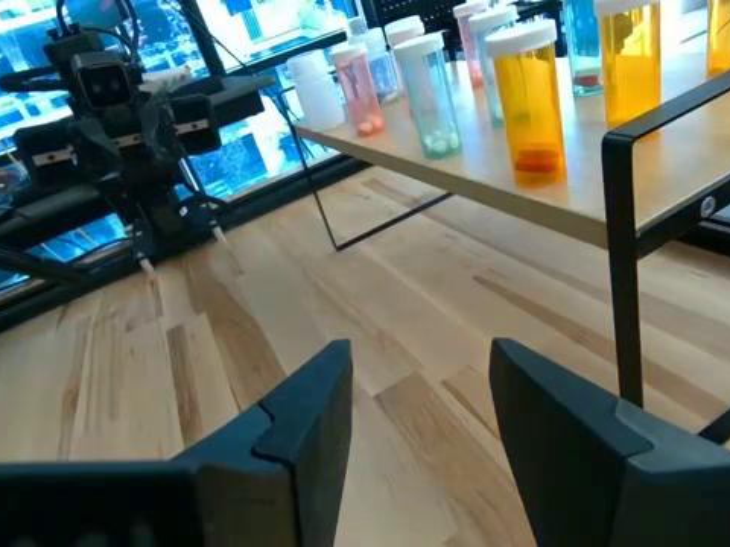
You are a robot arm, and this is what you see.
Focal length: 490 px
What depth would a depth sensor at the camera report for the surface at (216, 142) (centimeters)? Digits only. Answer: 56.1
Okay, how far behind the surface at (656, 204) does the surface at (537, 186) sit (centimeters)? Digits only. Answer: 4.0
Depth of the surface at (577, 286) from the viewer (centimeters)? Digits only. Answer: 38.5
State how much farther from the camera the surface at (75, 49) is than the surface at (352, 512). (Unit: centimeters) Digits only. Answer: 25.5
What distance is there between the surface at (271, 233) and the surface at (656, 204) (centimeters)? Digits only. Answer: 56.1
